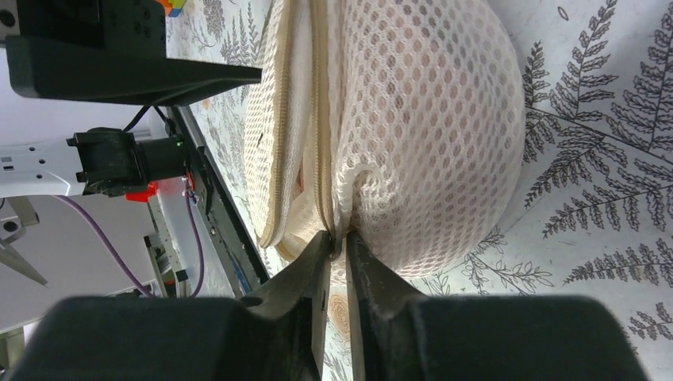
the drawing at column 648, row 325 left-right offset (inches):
right by 3.9
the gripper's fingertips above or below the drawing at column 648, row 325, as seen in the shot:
above
